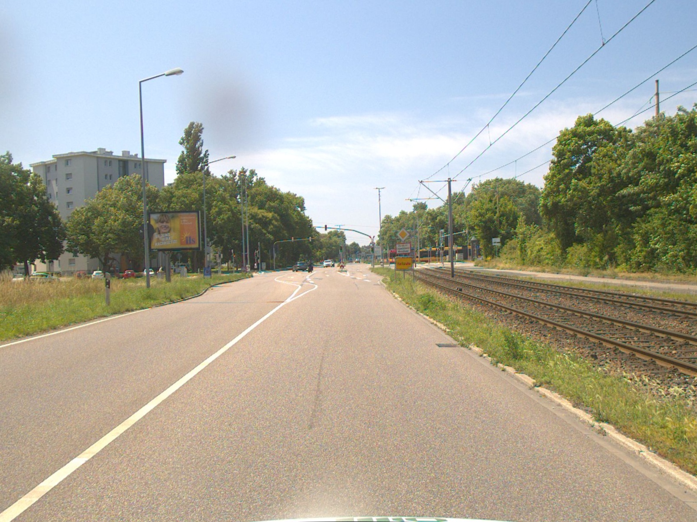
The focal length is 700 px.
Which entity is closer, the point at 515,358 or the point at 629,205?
the point at 515,358

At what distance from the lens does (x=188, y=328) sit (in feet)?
54.1

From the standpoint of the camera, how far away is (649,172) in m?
44.0

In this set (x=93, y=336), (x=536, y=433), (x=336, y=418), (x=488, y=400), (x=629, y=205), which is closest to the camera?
(x=536, y=433)

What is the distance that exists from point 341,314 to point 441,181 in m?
35.5

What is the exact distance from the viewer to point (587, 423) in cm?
679

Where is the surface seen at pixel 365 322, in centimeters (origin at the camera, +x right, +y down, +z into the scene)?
(44, 150, 1787)

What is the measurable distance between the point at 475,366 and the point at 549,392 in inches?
95.4

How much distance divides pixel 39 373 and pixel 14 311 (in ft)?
34.6

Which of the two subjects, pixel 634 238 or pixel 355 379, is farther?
pixel 634 238

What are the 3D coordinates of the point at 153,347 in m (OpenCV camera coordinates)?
(-3.57, 1.52, 12.90)

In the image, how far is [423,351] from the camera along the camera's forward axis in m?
12.4

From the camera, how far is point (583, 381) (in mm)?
8649

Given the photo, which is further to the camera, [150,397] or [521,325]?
[521,325]

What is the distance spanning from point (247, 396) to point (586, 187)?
42.2 meters

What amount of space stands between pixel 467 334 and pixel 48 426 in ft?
29.8

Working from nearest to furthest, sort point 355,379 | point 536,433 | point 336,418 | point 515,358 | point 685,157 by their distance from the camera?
point 536,433
point 336,418
point 355,379
point 515,358
point 685,157

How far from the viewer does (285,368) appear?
10404mm

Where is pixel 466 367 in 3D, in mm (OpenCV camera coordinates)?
(1758, 1515, 10454)

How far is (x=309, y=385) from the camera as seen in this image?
29.3 feet

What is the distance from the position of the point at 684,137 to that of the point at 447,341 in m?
29.8

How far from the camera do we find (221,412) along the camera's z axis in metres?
7.30

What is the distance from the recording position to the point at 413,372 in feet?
33.3
